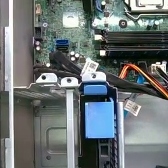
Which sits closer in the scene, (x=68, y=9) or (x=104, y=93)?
(x=104, y=93)

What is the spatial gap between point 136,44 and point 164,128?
12.4 centimetres

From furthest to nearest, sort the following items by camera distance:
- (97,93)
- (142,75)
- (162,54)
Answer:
(162,54) > (142,75) > (97,93)

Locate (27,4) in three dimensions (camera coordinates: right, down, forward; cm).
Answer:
(-6.9, -9.6, 29.1)

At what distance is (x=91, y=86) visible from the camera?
0.17 meters

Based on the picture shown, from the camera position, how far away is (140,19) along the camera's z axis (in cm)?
31.7

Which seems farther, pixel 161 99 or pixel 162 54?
pixel 161 99

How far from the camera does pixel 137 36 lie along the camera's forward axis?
0.30 meters

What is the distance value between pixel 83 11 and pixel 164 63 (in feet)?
0.42

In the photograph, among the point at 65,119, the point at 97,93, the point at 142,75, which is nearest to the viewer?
the point at 97,93

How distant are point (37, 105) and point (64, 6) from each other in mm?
140

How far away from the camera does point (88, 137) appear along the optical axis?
0.16 meters

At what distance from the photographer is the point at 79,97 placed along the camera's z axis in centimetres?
17.1

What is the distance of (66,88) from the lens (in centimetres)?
17.0

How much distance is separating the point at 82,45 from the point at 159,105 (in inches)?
5.36

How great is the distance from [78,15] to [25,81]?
0.400 feet

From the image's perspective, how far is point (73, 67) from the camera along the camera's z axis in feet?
0.83

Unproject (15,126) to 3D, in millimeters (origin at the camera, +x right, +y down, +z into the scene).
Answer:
(-69, 44, 232)

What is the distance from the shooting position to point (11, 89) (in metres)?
0.16

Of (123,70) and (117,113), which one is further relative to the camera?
(123,70)

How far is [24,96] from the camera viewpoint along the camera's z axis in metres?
0.26

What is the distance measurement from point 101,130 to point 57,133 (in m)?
0.16

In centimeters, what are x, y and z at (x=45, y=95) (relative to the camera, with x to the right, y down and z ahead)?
(-4.1, 1.3, 24.9)
